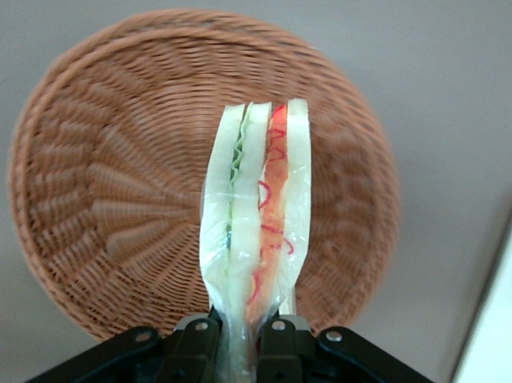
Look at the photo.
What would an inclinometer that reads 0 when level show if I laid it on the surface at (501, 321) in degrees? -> 1°
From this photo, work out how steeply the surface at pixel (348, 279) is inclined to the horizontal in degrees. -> 61°
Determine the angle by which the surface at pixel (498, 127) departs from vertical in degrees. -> 90°
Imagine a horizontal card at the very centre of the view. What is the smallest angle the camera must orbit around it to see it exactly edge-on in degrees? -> 74°
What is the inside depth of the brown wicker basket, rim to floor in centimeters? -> 5.1 centimeters
